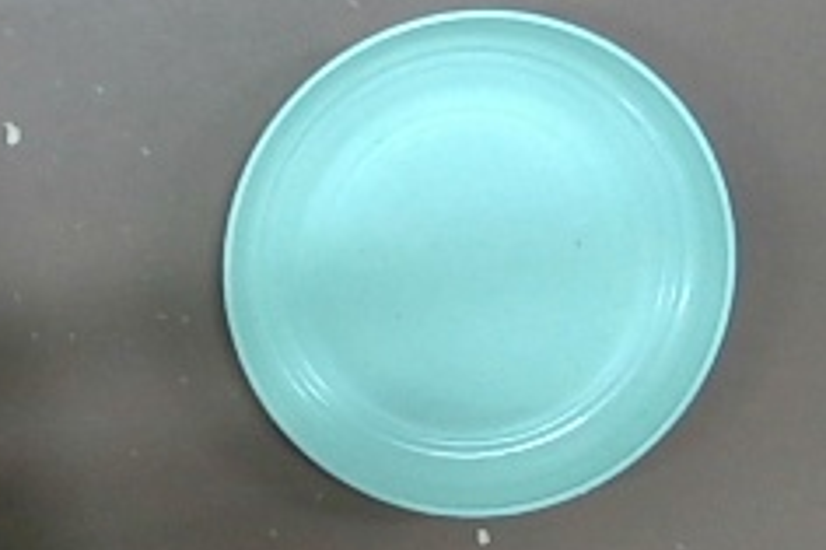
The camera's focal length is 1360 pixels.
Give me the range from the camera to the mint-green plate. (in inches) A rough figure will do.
approx. 21 inches

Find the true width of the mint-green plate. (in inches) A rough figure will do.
approx. 8 inches

